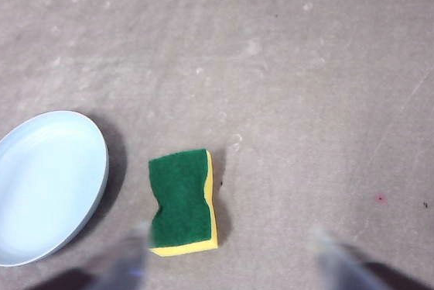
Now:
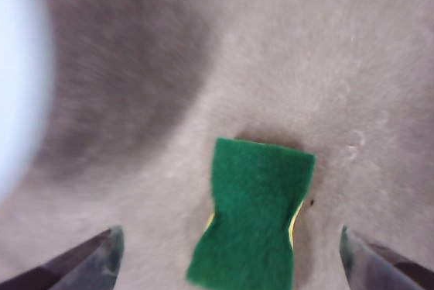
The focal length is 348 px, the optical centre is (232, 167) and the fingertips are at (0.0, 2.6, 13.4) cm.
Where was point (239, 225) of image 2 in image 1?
[171, 202]
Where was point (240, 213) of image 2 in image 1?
[171, 195]
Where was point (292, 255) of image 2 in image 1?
[206, 206]
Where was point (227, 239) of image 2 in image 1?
[166, 213]
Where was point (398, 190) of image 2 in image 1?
[268, 156]
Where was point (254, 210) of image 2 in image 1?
[178, 190]
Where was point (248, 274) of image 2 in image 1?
[182, 226]
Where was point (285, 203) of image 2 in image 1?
[195, 179]
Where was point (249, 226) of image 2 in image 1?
[177, 200]
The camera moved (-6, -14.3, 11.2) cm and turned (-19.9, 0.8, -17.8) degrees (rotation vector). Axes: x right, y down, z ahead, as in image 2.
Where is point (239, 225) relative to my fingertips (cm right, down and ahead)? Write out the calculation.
Match in image 1: (171, 202)
Lens distortion: small
Without the rotation = (171, 202) rotated by (19.9, -0.8, 17.8) degrees = (175, 59)
Disparity in y = 59 - 225 = -166 px
Pixels from centre = 59 - 167 = -108 px
Depth = (focal length · move down - pixels from centre · move ahead) / disparity = (348 · (-14.3) - (-108) · 11.2) / (-166) = (-4976.4 - (-1209.6)) / (-166) = -3766.8 / (-166) = 22.7 cm
Right of the camera = (x - centre x) · depth / focal length = (239 - 232) · 22.7 / 348 = 0.5 cm
Down from the camera = (y - centre y) · depth / focal length = (225 - 167) · 22.7 / 348 = 3.8 cm
Offset = (right, down, depth) - fingertips = (0.5, 3.8, 22.7) - (0.0, 2.6, 13.4) = (0.5, 1.2, 9.3) cm
Would the fingertips close on that exact spot? no
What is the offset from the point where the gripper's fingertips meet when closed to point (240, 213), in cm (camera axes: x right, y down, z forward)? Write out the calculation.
Match in image 1: (171, 195)
Lens distortion: small
Without the rotation = (171, 195) rotated by (19.9, -0.8, 17.8) degrees = (177, 52)
Disparity in y = 52 - 213 = -161 px
Pixels from centre = 52 - 167 = -115 px
Depth = (focal length · move down - pixels from centre · move ahead) / disparity = (348 · (-14.3) - (-115) · 11.2) / (-161) = (-4976.4 - (-1288)) / (-161) = -3688.4 / (-161) = 22.9 cm
Right of the camera = (x - centre x) · depth / focal length = (240 - 232) · 22.9 / 348 = 0.5 cm
Down from the camera = (y - centre y) · depth / focal length = (213 - 167) · 22.9 / 348 = 3.0 cm
Offset = (right, down, depth) - fingertips = (0.5, 3.0, 22.9) - (0.0, 2.6, 13.4) = (0.5, 0.4, 9.5) cm
Would the fingertips close on that exact spot? no
